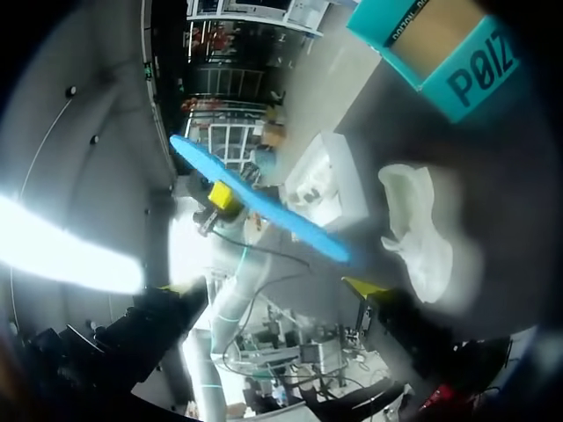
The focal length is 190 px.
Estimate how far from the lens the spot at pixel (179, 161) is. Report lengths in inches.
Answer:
183.3 inches.
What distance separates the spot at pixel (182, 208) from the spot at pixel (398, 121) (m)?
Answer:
5.214 meters.
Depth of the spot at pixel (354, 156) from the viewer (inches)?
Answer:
20.7 inches.
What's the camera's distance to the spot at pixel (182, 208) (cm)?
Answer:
468.9 centimeters.
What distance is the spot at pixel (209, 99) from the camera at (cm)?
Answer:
288.3 centimeters.
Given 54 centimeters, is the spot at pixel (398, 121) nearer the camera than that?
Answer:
Yes.
